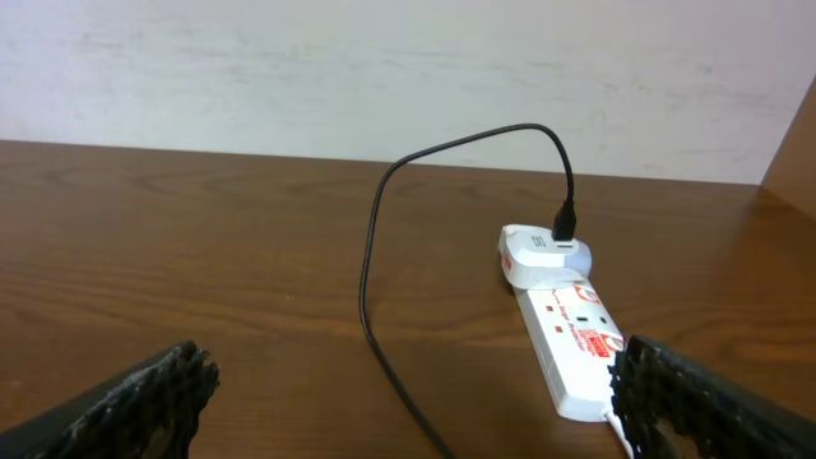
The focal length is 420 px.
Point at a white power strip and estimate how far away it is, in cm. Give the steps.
Location: (576, 337)
Endpoints: (533, 227), (607, 421)
Apparent span = √((607 − 533)² + (421 − 227)²) = 208 px
Actual span ≈ 15.8 cm
Distance = focal length × actual span / apparent span = 420 × 15.8 / 208 = 31.9 cm
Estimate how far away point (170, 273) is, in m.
0.368
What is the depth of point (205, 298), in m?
0.344
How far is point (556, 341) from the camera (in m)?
0.297
